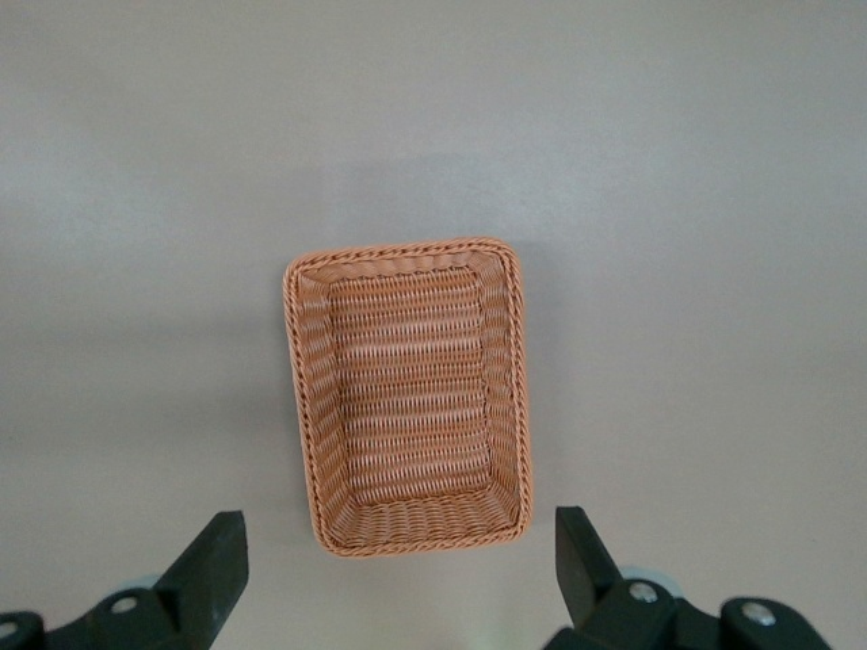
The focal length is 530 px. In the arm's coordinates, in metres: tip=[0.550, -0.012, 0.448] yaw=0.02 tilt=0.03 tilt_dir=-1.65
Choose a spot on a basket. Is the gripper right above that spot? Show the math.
Basket: pixel (404, 332)
Going straight down, the gripper lands at: (424, 324)
Gap right in the image ~ -0.022 m
Gap up in the image ~ -0.009 m
Image right, in the arm's axes = (cos(yaw), sin(yaw)) = (cos(0.02), sin(0.02)) = (1.000, 0.020)
Image up, in the arm's axes = (-sin(yaw), cos(yaw)) = (-0.020, 1.000)
Move = gap right * image right + gap up * image up = -0.022 * (1.000, 0.020) + (-0.009) * (-0.020, 1.000) = (-0.022, -0.009) m
Target = tip + move = (0.550, -0.012) + (-0.022, -0.009) = (0.528, -0.021) m
Distance to move = sqrt((-0.022)**2 + (-0.009)**2) = 0.024 m
Lined up (within 0.02 m)? 0.024 >= 0.02, so no
